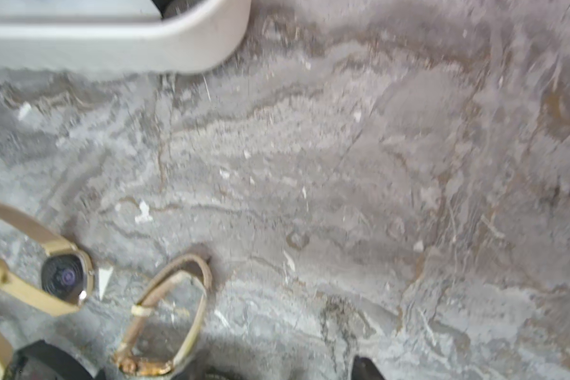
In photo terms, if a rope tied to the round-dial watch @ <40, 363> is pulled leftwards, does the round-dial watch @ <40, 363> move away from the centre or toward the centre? Away from the centre.
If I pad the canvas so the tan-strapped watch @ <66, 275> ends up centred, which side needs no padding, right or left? Right.
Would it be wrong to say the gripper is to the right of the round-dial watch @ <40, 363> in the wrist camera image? No.
